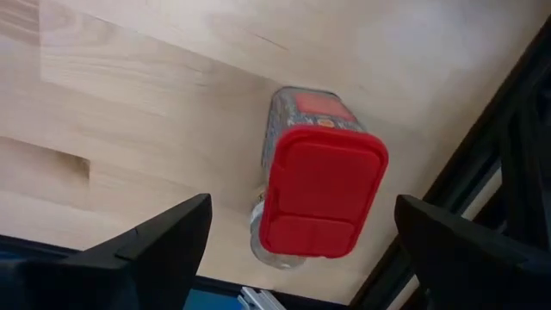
Break down the path from the hand to the small jar located at (262, 237) into its three gripper-frame parts. [centimetres]
left 1.7, down 2.5, forward 1.1
What lateral and vertical jog brings the TCP onto the line toward the red-lidded paprika tin located at (321, 189), in centimetres?
right 0.9, up 0.1
What's the forward offset of the red-lidded paprika tin located at (321, 189) from the fingertips along the tool axis, in centimetres?
0.8
